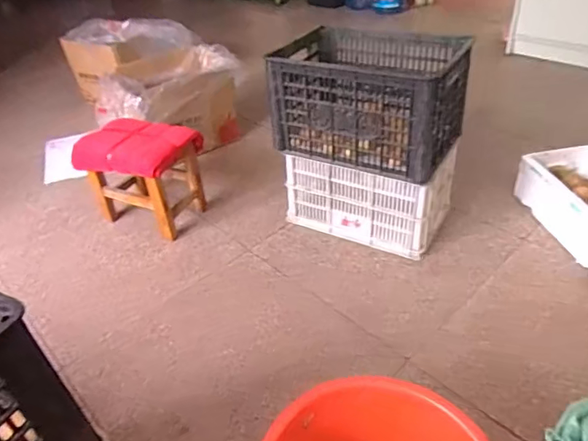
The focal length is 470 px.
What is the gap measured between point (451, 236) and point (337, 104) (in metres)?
0.571

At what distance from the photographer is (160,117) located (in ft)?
5.850

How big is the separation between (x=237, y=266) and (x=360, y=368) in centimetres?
49.7

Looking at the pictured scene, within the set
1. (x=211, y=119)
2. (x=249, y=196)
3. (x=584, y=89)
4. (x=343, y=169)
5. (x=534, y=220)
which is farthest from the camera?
(x=584, y=89)

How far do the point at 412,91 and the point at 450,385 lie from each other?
691 mm

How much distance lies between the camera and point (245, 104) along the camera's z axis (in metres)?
2.003

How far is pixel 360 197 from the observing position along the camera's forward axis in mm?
1427

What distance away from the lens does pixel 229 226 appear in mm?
1611

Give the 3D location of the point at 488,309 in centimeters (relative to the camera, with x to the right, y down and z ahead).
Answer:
(51.4, 23.5, 125.7)

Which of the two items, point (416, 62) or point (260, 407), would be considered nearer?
point (260, 407)

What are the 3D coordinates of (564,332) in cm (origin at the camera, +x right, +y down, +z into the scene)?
(68.2, 28.2, 119.4)

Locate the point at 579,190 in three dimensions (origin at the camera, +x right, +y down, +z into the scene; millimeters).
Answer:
(883, -94, 1466)

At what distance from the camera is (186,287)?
1.385m

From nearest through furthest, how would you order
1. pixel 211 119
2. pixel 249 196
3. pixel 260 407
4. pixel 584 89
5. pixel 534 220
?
pixel 260 407 < pixel 534 220 < pixel 249 196 < pixel 211 119 < pixel 584 89

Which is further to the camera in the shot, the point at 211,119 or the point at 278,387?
the point at 211,119

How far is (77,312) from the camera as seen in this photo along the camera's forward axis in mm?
1353

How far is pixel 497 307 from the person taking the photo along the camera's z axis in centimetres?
125.8

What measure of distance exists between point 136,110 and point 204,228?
49.6 centimetres

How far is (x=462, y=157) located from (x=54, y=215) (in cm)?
164.8

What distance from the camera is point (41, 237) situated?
1.613 meters

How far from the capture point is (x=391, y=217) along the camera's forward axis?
4.573 feet

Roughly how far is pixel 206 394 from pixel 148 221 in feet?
2.431

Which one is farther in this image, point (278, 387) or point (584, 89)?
point (584, 89)
